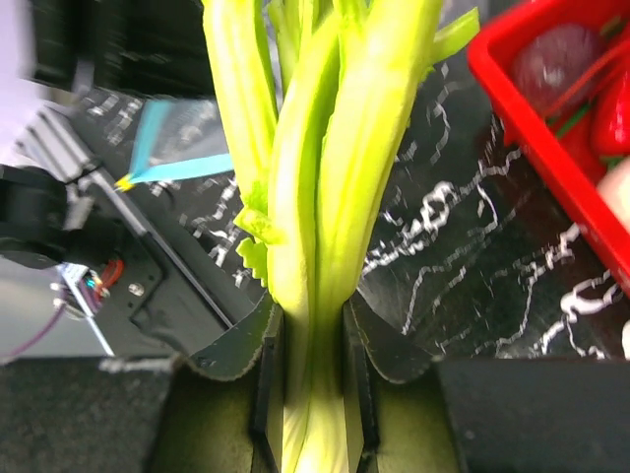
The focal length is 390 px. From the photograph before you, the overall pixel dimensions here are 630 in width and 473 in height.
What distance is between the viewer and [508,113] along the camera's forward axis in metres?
0.252

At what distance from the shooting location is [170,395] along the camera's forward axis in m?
0.033

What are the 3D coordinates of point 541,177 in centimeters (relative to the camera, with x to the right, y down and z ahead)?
(17.7, -5.0, 30.4)

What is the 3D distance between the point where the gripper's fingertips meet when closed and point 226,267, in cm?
27.3

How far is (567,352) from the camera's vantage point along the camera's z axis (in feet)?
0.901

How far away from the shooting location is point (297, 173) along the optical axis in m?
0.096

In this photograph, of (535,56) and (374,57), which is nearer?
(374,57)

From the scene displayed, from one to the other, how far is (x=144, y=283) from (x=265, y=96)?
0.389m

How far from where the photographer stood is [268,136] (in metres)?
0.101

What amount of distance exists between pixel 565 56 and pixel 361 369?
278mm

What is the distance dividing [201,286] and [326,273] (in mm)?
334

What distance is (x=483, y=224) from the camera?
0.316 m

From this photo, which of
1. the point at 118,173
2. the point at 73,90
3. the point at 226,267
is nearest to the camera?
the point at 73,90

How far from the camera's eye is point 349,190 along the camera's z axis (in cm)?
9.9

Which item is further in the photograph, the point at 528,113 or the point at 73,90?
the point at 528,113

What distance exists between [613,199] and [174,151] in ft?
1.449

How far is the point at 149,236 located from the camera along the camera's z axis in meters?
0.456

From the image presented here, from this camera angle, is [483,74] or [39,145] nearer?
[483,74]

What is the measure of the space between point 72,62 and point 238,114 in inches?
3.70

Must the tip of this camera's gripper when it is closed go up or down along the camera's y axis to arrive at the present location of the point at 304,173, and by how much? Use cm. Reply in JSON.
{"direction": "up", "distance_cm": 3.6}

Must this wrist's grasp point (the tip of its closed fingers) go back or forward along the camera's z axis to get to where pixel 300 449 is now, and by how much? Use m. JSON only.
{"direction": "back", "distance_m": 0.030}

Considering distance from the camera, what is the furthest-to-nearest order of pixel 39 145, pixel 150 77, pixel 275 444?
1. pixel 39 145
2. pixel 150 77
3. pixel 275 444

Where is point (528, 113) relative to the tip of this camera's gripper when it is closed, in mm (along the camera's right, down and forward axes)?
(136, -101, 97)

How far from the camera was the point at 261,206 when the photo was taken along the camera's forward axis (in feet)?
0.342

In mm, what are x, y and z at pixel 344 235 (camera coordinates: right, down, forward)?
(7, -2, 104)

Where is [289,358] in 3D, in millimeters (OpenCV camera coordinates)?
(-8, 34, 111)

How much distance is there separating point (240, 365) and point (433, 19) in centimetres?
8.4
